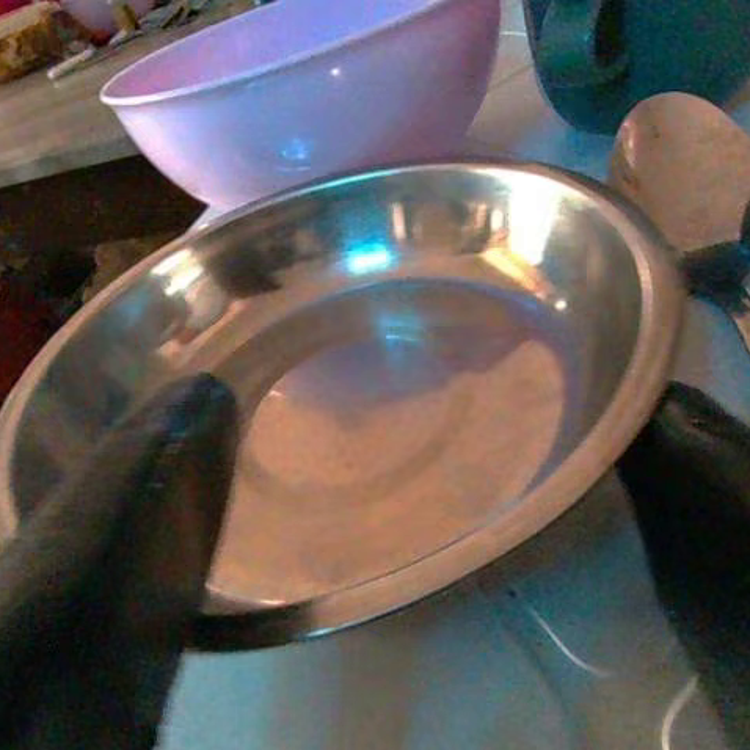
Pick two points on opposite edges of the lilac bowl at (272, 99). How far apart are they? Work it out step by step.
Real span ≈ 12.1 cm
Endpoints: (131, 135), (495, 43)
Apparent span = sqrt((495 - 131)^2 + (135 - 43)^2) = 375 px
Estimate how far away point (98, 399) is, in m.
0.159
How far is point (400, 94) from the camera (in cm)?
18.7
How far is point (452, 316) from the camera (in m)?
0.164
